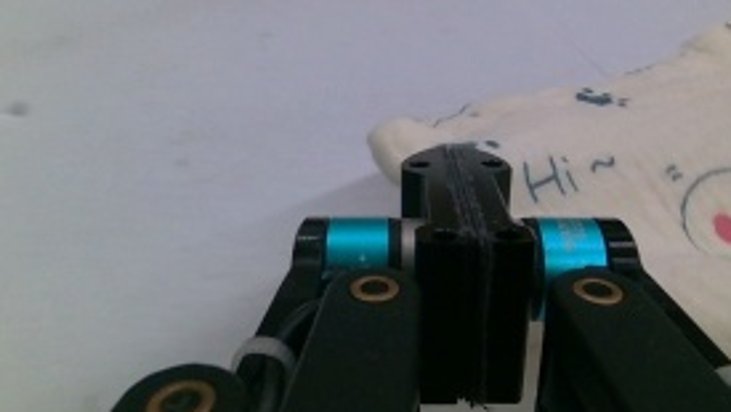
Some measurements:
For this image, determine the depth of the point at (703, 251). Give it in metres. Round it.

0.15 metres.

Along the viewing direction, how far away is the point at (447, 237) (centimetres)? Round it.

8 centimetres.

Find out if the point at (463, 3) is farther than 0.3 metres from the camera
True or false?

False.

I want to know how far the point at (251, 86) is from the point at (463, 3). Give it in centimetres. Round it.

9 centimetres.

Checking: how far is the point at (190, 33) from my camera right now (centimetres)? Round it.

21 centimetres.

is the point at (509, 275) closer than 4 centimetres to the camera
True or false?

False.

